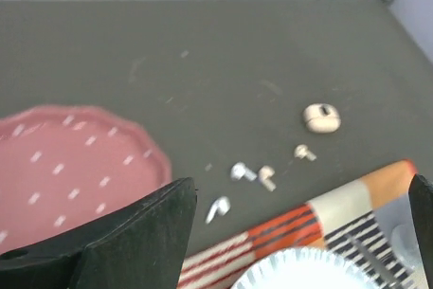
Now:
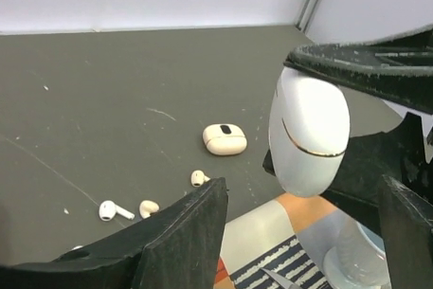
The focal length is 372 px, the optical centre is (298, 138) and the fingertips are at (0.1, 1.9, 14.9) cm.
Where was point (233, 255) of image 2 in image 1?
[327, 220]
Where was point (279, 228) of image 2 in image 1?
[361, 204]
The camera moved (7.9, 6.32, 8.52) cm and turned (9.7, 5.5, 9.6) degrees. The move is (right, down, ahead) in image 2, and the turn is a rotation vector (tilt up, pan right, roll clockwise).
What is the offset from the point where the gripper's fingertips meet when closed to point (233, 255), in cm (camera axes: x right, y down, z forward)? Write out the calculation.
Match in image 1: (327, 220)
Lens distortion: small
Corrected for the turn = (327, 220) rotated by (-9.7, -5.5, -9.6) degrees = (311, 285)
Disparity in x = 311 - 233 = 78 px
Pixels from centre = 311 - 298 = 13 px
Depth = (focal length · move right - pixels from centre · move ahead) / disparity = (372 · 7.9 - 13 · 8.52) / 78 = (2938.8 - 110.76) / 78 = 2828.04 / 78 = 36.3 cm
Right of the camera = (x - centre x) · depth / focal length = (233 - 298) · 36.3 / 372 = -6.3 cm
Down from the camera = (y - centre y) · depth / focal length = (255 - 138) · 36.3 / 372 = 11.4 cm
Offset = (right, down, depth) - fingertips = (-6.3, 11.4, 36.3) - (0.1, 1.9, 14.9) = (-6.4, 9.5, 21.4) cm
If I closed now, would that point be between the fingertips? no
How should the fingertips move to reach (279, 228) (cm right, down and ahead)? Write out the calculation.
Match in image 1: (361, 204)
Lens distortion: small
Corrected for the turn = (361, 204) rotated by (-9.7, -5.5, -9.6) degrees = (343, 261)
Disparity in x = 343 - 279 = 64 px
Pixels from centre = 343 - 298 = 45 px
Depth = (focal length · move right - pixels from centre · move ahead) / disparity = (372 · 7.9 - 45 · 8.52) / 64 = (2938.8 - 383.4) / 64 = 2555.4 / 64 = 39.9 cm
Right of the camera = (x - centre x) · depth / focal length = (279 - 298) · 39.9 / 372 = -2.0 cm
Down from the camera = (y - centre y) · depth / focal length = (228 - 138) · 39.9 / 372 = 9.7 cm
Offset = (right, down, depth) - fingertips = (-2.0, 9.7, 39.9) - (0.1, 1.9, 14.9) = (-2.1, 7.8, 25.0) cm
If I closed now, would that point be between the fingertips? no
